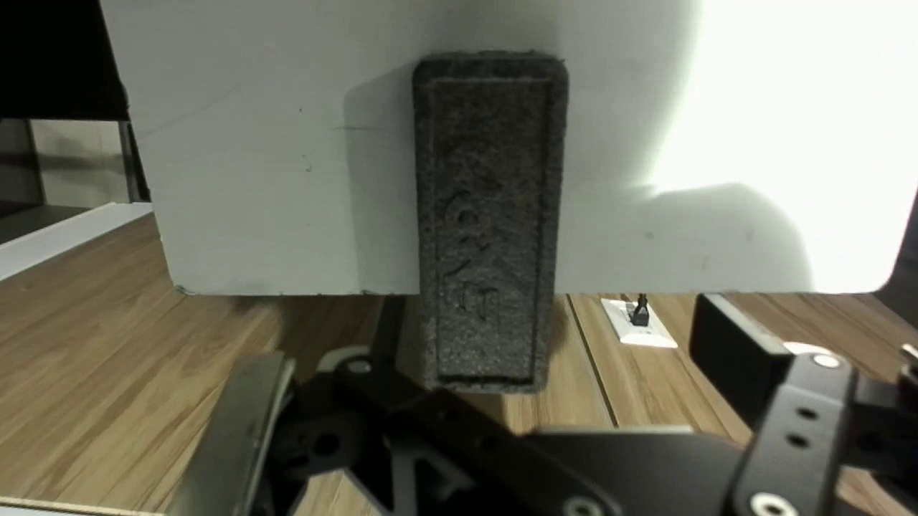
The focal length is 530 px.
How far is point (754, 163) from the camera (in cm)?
19.5
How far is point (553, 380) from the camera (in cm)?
67.5
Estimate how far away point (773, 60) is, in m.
0.18
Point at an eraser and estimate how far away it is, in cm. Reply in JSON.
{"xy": [490, 222], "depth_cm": 16.9}
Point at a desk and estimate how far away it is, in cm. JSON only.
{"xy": [125, 363], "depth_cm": 63.5}
